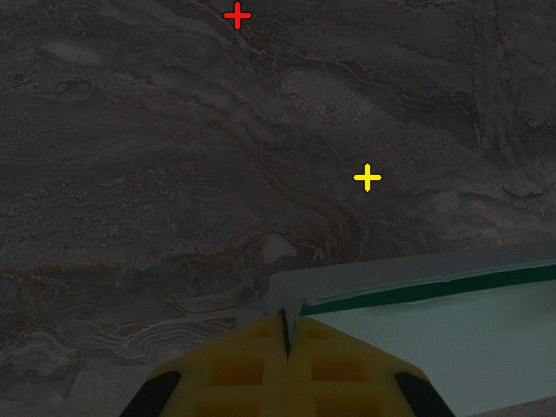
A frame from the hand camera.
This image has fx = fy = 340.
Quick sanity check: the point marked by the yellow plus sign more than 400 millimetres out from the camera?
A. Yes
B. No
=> B.
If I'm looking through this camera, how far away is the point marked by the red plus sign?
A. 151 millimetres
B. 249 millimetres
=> B.
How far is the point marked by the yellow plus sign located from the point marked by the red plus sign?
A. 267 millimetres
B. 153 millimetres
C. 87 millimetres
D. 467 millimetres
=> B.
